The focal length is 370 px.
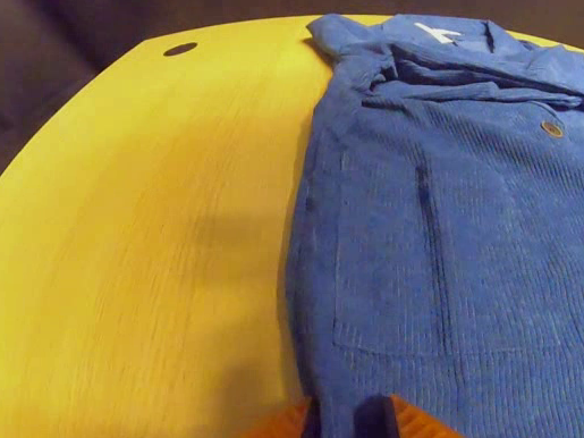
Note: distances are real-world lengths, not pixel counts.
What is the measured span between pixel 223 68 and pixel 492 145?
0.948 feet

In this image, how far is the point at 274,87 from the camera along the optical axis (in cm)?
30.3

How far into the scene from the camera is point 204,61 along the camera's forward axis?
388 millimetres

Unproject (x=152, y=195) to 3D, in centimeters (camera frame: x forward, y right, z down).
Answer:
(22.5, -9.1, -2.0)

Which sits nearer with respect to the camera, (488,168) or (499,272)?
(499,272)

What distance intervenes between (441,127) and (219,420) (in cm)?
22.0

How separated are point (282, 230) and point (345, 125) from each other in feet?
0.309

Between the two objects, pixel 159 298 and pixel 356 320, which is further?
pixel 159 298

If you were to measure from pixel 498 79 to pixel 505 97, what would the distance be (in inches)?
1.03

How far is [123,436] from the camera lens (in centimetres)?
12.4

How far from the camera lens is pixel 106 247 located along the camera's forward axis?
0.664 ft

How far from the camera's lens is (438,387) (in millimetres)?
114

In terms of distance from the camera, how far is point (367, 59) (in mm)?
283

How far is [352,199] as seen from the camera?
18.4 centimetres

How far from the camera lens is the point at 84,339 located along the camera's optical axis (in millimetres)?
161

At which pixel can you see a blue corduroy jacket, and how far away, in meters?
(508,247), 0.149 meters

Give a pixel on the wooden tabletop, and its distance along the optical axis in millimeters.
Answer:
(123, 236), 206 millimeters

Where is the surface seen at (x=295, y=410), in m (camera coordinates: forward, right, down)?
(0.111, -0.001, 0.076)

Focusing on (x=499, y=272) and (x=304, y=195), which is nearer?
(x=499, y=272)
